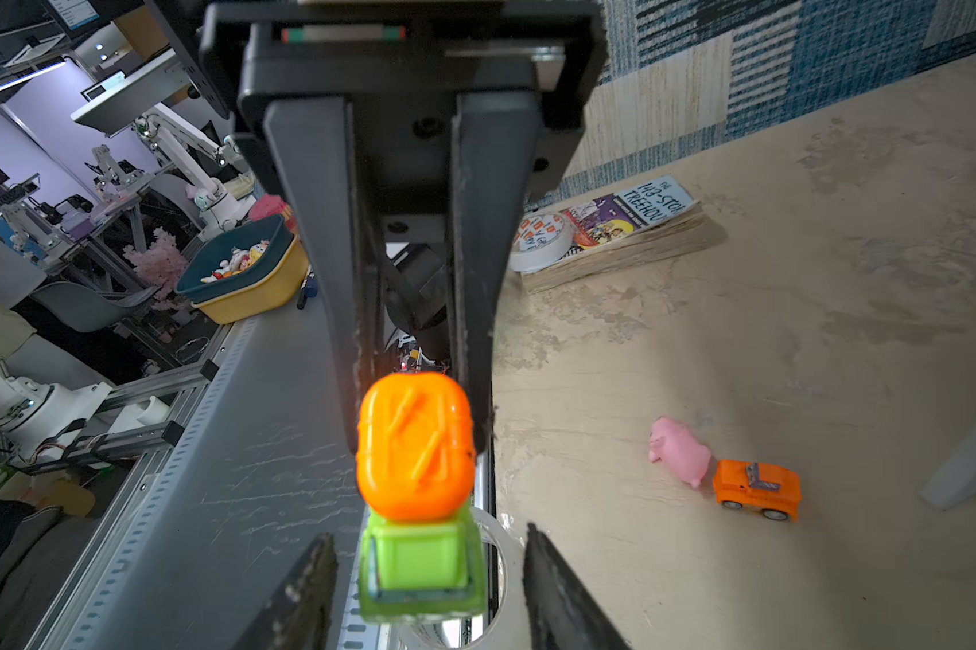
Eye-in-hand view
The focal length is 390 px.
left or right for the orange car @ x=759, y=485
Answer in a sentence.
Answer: To line up with the orange car @ x=759, y=485, the gripper must shift right.
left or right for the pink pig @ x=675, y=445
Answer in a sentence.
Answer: To line up with the pink pig @ x=675, y=445, the gripper must shift right.
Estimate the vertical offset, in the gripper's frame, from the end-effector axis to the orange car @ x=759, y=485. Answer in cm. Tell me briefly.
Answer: It's 10.4 cm down.
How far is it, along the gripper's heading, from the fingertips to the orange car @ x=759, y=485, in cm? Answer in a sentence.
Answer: Ignoring sideways offset, the orange car @ x=759, y=485 is ahead of the fingertips along the approach axis by 11.9 cm.
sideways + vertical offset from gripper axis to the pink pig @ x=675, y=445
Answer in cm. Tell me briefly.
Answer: Go 18.2 cm right and 10.6 cm down.
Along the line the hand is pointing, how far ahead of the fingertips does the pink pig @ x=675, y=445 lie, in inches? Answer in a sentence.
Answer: Measured along the approach axis, the fingertips are short of the pink pig @ x=675, y=445 by 6.2 in.
